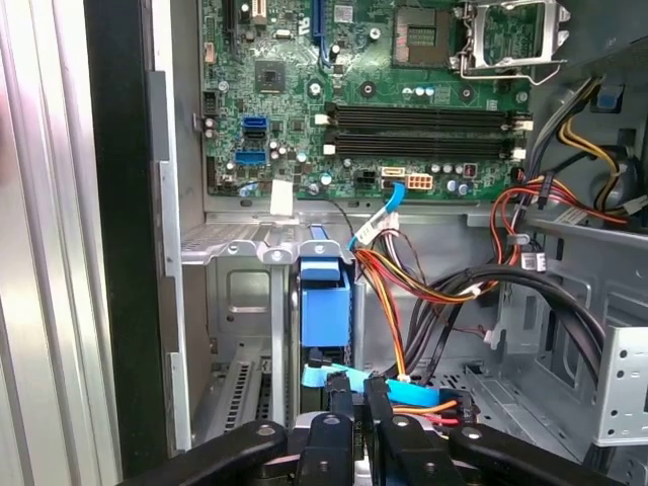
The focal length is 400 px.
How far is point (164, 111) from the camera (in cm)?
14.9
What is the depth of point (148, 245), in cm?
15.1
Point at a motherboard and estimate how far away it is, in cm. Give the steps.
Pixel: (338, 98)
Opposite edges: (203, 100), (528, 100)
Size in pixels = 528 - 203 = 325 px
True size ≈ 24.8 cm
Distance = focal length × true size / size in pixels = 400 × 24.8 / 325 = 30.5 cm
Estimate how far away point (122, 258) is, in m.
0.151
